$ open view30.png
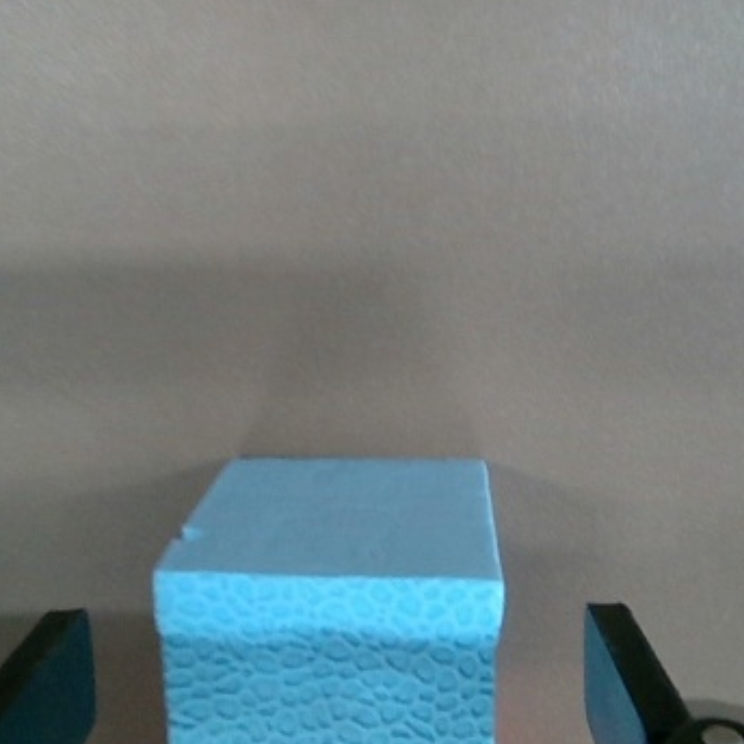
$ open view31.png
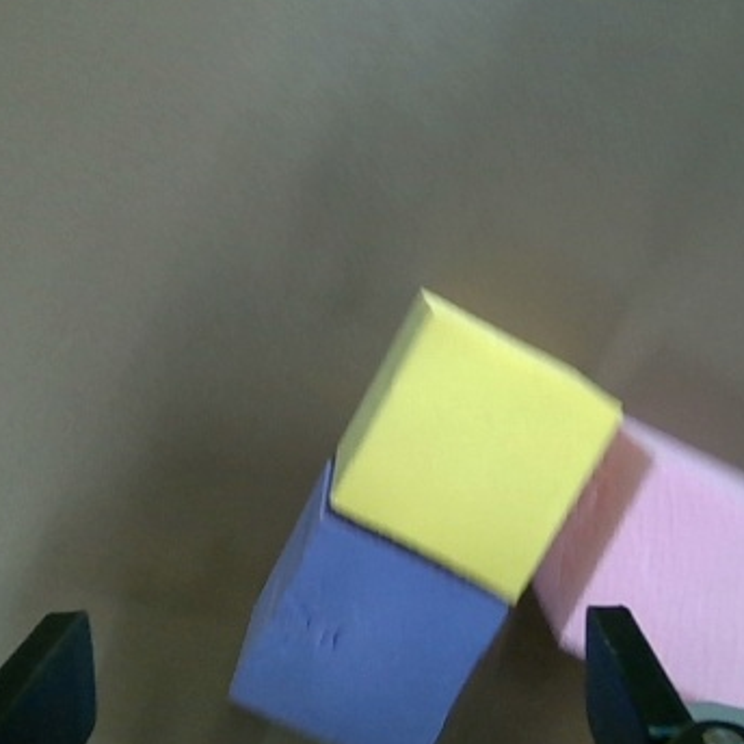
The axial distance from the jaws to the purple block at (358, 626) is sixty-nine millimetres.
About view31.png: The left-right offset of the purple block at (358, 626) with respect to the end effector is one millimetre right.
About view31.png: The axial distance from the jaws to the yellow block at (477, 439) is sixty-seven millimetres.
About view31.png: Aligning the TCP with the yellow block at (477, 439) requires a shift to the right.
